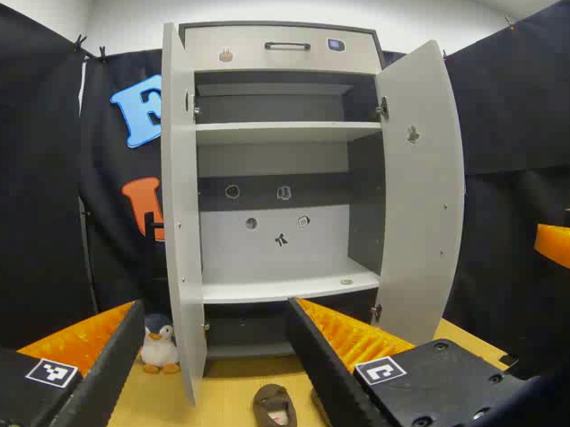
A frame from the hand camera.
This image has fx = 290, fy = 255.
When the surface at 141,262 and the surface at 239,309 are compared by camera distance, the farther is the surface at 141,262.
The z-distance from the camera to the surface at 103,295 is 1.13 metres.
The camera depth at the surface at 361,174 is 0.84 metres.
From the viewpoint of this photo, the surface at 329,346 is 0.10 metres away.
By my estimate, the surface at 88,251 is 1.09 metres from the camera.
